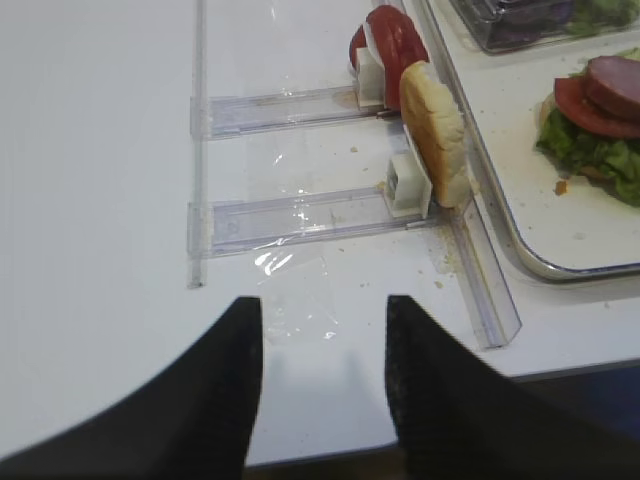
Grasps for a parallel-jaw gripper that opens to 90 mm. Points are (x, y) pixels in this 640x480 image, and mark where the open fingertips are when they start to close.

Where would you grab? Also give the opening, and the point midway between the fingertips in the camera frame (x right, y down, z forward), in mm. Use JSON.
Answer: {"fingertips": [[385, 143], [468, 117]], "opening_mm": 53, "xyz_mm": [62, -51, 288]}

